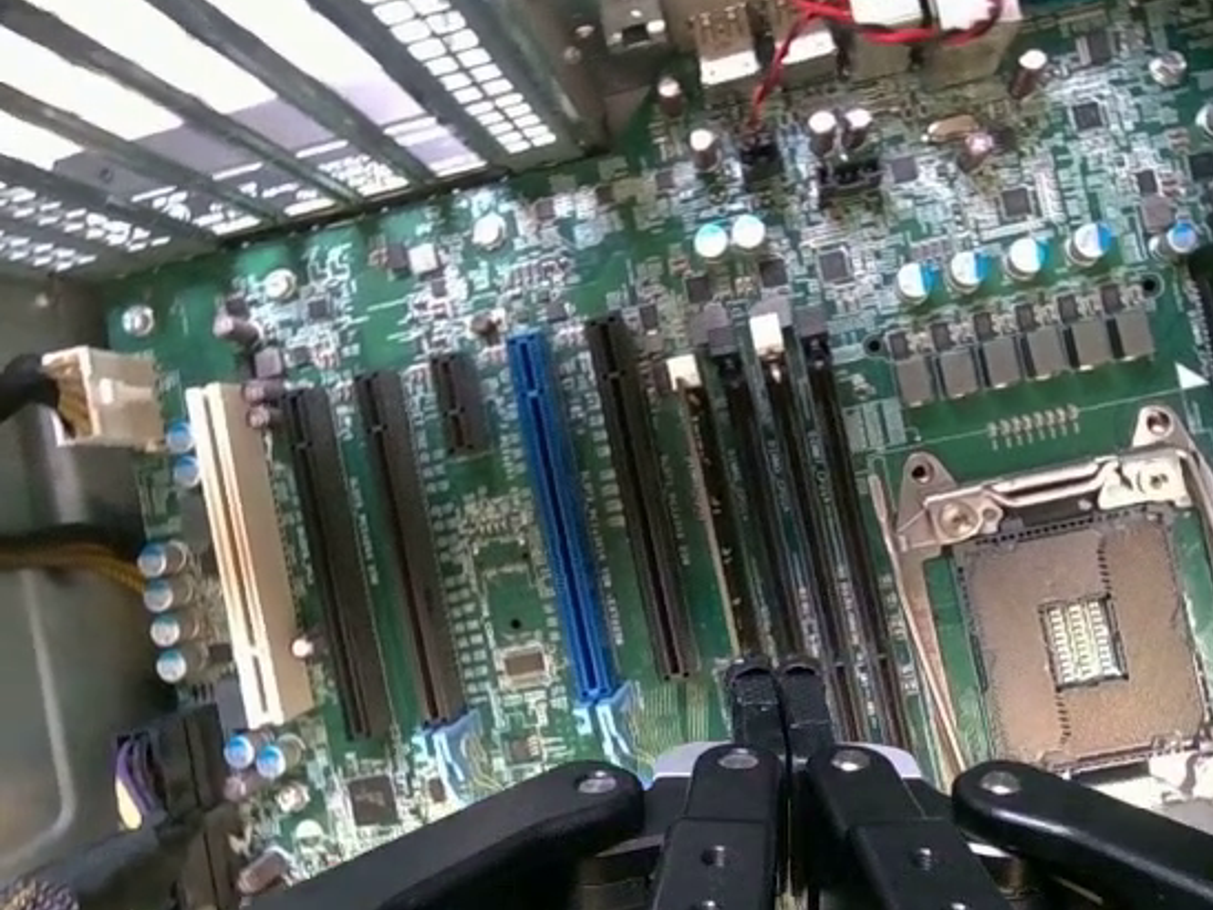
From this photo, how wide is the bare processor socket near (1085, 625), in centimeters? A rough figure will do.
The bare processor socket near (1085, 625) has a width of 5 centimeters.
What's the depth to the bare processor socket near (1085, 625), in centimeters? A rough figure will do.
The distance between the lens and the bare processor socket near (1085, 625) is 20 centimeters.
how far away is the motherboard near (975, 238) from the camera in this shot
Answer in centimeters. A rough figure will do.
The distance between the lens and the motherboard near (975, 238) is 21 centimeters.
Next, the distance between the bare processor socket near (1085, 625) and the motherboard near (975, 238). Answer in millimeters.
From the bare processor socket near (1085, 625) to the motherboard near (975, 238) it is 96 millimeters.
